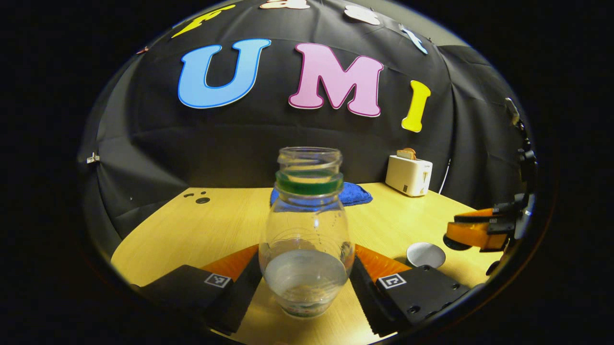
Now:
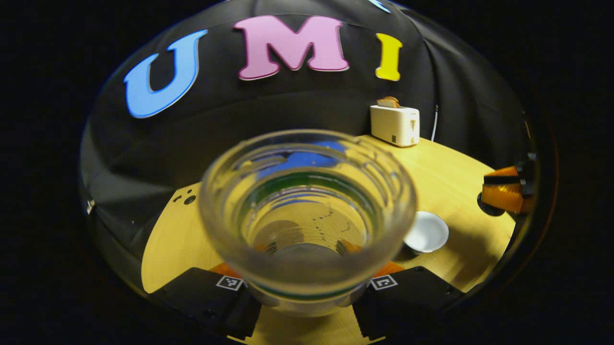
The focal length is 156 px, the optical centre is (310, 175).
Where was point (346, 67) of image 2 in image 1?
[378, 114]
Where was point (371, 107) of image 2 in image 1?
[390, 157]
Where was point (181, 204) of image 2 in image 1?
[191, 201]
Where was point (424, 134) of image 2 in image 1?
[433, 188]
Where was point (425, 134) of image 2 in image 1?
[434, 187]
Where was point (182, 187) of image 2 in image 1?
[196, 187]
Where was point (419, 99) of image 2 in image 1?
[435, 153]
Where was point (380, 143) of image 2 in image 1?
[392, 191]
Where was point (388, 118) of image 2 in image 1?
[403, 168]
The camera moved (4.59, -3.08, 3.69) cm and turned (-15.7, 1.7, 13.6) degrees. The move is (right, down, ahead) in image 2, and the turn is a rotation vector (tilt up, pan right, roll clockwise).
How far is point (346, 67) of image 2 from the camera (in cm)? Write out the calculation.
Same point in image 1: (378, 114)
Lens distortion: too large to triangulate
Depth ≈ 41.9 cm
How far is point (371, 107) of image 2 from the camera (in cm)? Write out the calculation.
Same point in image 1: (390, 157)
Lens distortion: too large to triangulate
Depth ≈ 59.5 cm
